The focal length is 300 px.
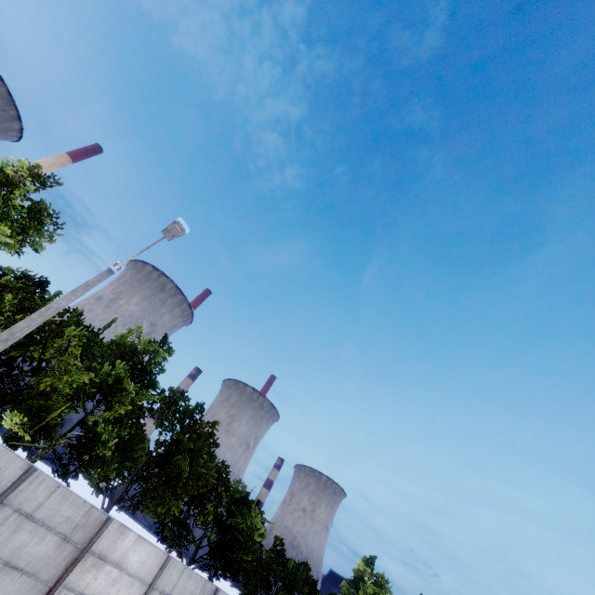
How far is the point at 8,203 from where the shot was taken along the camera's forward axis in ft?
38.3

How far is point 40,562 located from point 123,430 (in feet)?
16.5

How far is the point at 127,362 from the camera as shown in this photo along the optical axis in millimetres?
14266

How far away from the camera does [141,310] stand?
75312mm

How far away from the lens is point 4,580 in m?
7.98

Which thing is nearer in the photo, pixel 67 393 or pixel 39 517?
pixel 39 517

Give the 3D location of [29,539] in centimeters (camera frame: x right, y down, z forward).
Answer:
(-757, 684, 840)

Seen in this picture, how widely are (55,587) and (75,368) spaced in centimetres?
646

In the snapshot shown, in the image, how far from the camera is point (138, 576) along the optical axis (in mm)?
10297

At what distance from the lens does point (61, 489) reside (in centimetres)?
902

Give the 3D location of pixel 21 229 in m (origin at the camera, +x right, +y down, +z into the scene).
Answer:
(-11.98, -2.97, 12.93)

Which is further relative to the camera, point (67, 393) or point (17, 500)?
point (67, 393)

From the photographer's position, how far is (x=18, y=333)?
7.55 meters

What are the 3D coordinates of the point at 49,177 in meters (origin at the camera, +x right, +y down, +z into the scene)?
(-10.80, -5.25, 12.97)

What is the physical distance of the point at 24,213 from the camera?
12219 mm

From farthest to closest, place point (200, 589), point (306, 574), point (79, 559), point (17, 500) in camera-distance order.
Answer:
point (306, 574)
point (200, 589)
point (79, 559)
point (17, 500)

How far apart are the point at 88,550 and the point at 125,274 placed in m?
81.9

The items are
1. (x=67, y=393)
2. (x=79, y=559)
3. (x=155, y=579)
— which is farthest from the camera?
(x=67, y=393)

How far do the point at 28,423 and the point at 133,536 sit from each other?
21.1ft

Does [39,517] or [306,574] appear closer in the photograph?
[39,517]

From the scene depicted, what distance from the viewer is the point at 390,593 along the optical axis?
24156 mm

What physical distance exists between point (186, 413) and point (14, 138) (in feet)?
309

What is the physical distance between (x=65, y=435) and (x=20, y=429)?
83.8 inches
